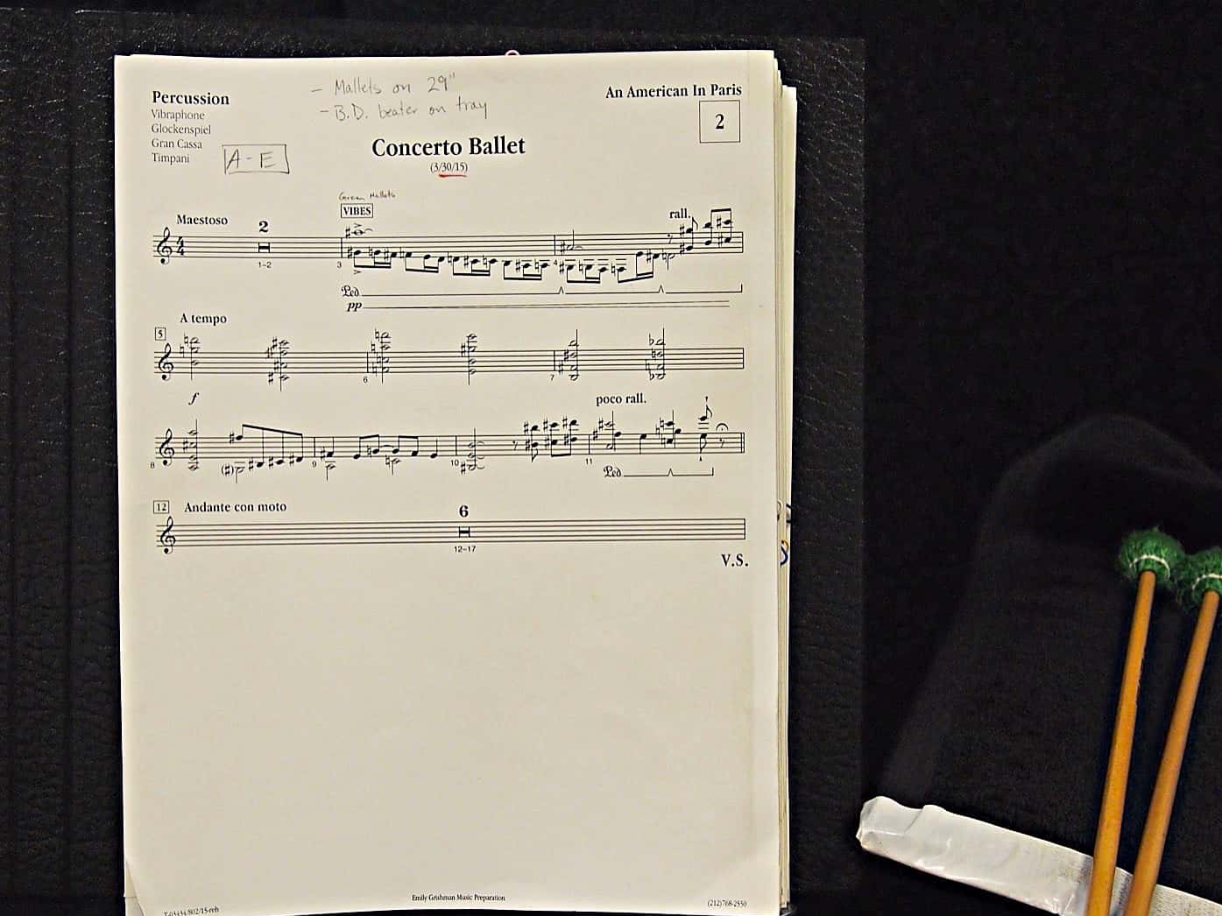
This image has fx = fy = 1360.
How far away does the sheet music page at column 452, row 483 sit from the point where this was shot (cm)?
Maybe 48.3 centimeters.

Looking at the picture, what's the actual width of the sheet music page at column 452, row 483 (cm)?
Around 23.4 centimeters, I'd say.

